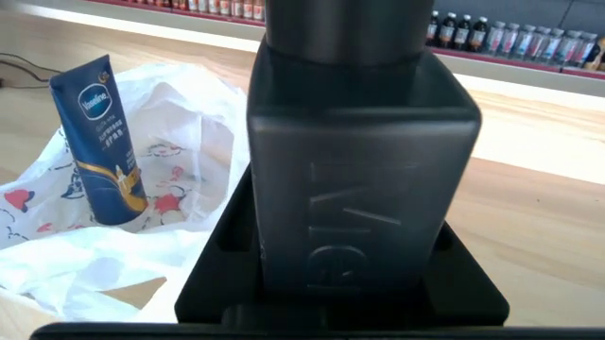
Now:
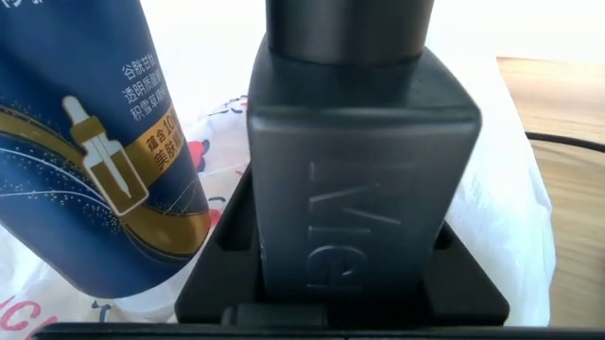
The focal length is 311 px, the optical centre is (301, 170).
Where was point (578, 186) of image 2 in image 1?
hidden
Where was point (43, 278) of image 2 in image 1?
[80, 222]
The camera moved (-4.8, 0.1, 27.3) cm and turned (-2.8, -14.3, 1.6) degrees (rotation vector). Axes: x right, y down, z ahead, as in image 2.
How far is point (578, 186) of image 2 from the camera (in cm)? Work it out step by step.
Same point in image 1: hidden, so can't triangulate
Depth ≈ 18.5 cm
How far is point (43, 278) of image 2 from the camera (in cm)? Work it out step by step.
Same point in image 1: (80, 222)
Lens distortion: small
Corrected for the turn = (80, 222) rotated by (2.8, 14.3, -1.6) degrees = (183, 205)
Shift in x = 183 − 43 = 140 px
Pixels from centre = 183 − 301 = -118 px
Depth = (focal length × move right − pixels from centre × move ahead) / shift = (311 × (-4.8) − (-118) × 27.3) / 140 = (-1492.8 − (-3221.4)) / 140 = 1728.6 / 140 = 12.3 cm
